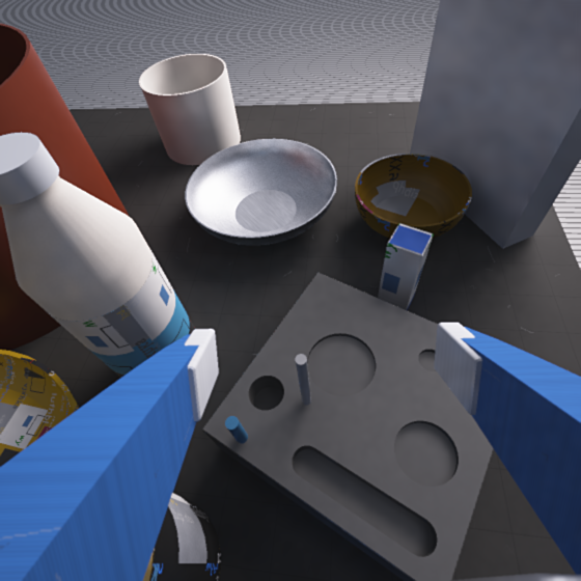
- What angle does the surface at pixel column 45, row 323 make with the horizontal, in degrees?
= 90
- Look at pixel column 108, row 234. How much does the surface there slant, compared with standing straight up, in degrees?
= 26
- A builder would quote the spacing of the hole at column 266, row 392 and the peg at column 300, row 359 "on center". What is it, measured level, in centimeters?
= 2.5
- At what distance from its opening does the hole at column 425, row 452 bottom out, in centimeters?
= 0.4
